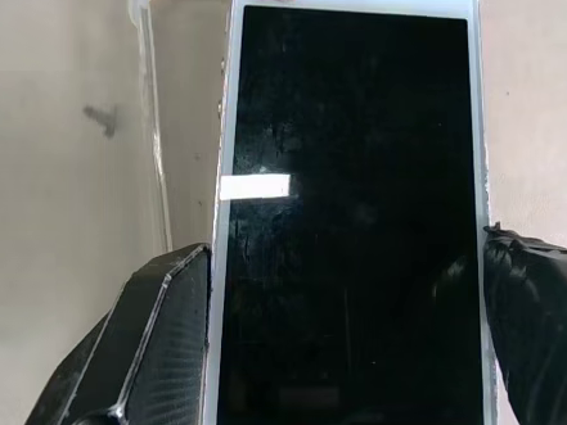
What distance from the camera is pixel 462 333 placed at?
0.312 ft

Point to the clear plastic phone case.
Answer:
[181, 73]

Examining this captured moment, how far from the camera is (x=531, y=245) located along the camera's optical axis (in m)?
0.086

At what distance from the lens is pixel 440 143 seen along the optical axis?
0.348ft

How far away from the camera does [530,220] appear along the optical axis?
0.133 m

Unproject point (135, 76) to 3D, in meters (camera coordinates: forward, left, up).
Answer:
(0.124, 0.036, 0.033)

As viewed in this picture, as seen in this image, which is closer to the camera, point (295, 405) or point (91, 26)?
point (295, 405)

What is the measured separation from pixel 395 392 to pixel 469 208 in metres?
0.040

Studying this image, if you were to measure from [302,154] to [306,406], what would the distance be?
49mm

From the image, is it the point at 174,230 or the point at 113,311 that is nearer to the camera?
the point at 113,311

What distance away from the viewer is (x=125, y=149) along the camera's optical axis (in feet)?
0.389

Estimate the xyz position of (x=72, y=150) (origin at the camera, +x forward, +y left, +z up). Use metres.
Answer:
(0.117, 0.048, 0.014)

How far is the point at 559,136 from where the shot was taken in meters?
0.140

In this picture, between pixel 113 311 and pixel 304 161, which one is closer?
pixel 113 311

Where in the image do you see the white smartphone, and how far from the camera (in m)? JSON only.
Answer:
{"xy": [350, 229], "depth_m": 0.100}

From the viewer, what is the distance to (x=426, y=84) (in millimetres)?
109

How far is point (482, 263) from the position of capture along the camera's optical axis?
3.85 inches

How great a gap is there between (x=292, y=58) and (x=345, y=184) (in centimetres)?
3.0

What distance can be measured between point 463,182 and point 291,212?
3.6 centimetres
